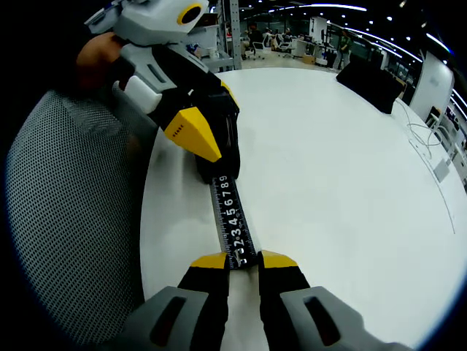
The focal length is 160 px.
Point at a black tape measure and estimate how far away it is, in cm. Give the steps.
Position in the image: (230, 221)
Endpoints: (218, 226), (244, 218)
Apparent size = √((244 − 218)² + (226 − 218)²) = 27 px
True size ≈ 2.4 cm
Distance = focal length × true size / apparent size = 160 × 2.4 / 27 = 14.2 cm
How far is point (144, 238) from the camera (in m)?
0.136
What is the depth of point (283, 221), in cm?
14.1
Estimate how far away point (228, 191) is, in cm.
15.1
